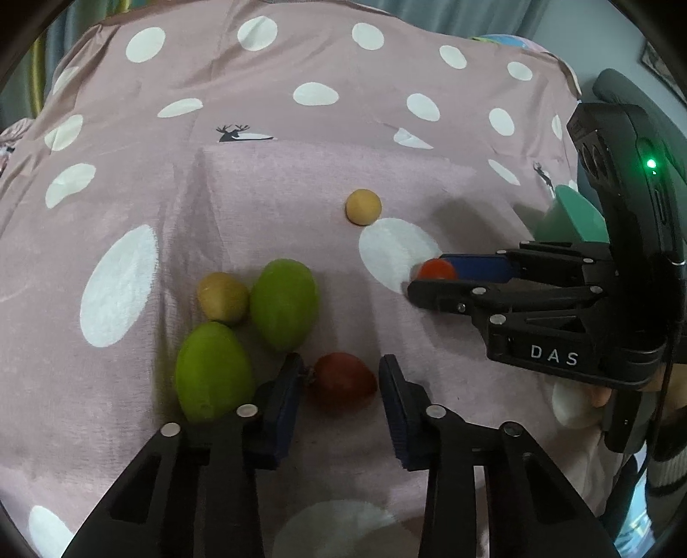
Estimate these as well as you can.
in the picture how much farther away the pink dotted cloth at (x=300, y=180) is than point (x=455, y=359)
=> 3.5 cm
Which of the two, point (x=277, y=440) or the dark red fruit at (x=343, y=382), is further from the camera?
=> the dark red fruit at (x=343, y=382)
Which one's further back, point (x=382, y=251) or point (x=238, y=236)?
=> point (x=382, y=251)
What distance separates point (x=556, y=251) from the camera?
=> 12.9 cm
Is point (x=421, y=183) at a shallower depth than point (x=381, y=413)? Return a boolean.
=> false
